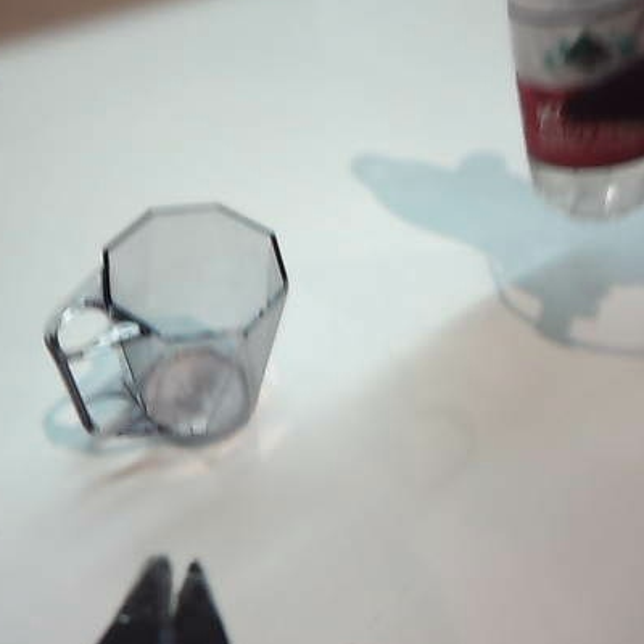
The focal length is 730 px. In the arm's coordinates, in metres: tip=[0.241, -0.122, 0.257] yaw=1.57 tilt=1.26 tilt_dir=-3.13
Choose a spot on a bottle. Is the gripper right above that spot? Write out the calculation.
Bottle: at (586, 71)
Going straight down, the gripper lands: below the image
Offset right in the image ≈ 0.157 m
Offset up in the image ≈ 0.266 m
Image right, in the arm's axes = (cos(yaw), sin(yaw)) = (cos(1.57), sin(1.57)) = (0.001, 1.000)
Image up, in the arm's axes = (-sin(yaw), cos(yaw)) = (-1.000, 0.001)
Move = offset right × image right + offset up × image up = 0.157 × (0.001, 1.000) + 0.266 × (-1.000, 0.001) = (-0.266, 0.157) m
Goal = tip + move = (0.241, -0.122) + (-0.266, 0.157) = (-0.025, 0.035) m
Distance to move = √((-0.266)² + 0.157²) = 0.309 m
Lined up (within 0.02 m)? 0.309 ≥ 0.02, so no
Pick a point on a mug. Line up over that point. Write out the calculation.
Mug: at (192, 321)
Going straight down, the gripper lands: below the image
Offset right in the image ≈ -0.024 m
Offset up in the image ≈ 0.220 m
Image right, in the arm's axes = (cos(yaw), sin(yaw)) = (cos(1.57), sin(1.57)) = (0.001, 1.000)
Image up, in the arm's axes = (-sin(yaw), cos(yaw)) = (-1.000, 0.001)
Move = offset right × image right + offset up × image up = -0.024 × (0.001, 1.000) + 0.220 × (-1.000, 0.001) = (-0.220, -0.024) m
Goal = tip + move = (0.241, -0.122) + (-0.220, -0.024) = (0.021, -0.146) m
Distance to move = √((-0.220)² + (-0.024)²) = 0.221 m
Already lined up (within 0.02 m)? 0.221 ≥ 0.02, so no
